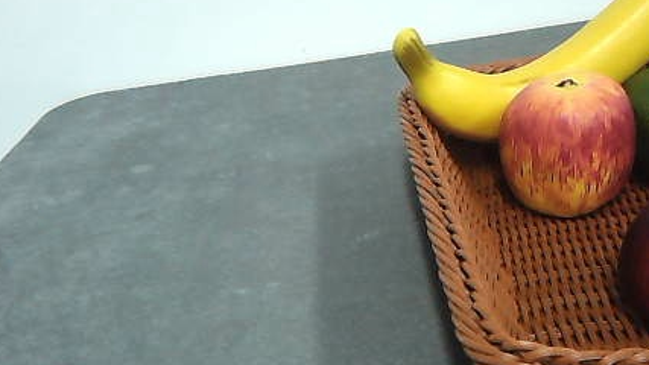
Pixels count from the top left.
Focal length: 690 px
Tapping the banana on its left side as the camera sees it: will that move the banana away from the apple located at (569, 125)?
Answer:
no
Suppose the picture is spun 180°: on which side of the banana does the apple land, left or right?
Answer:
left
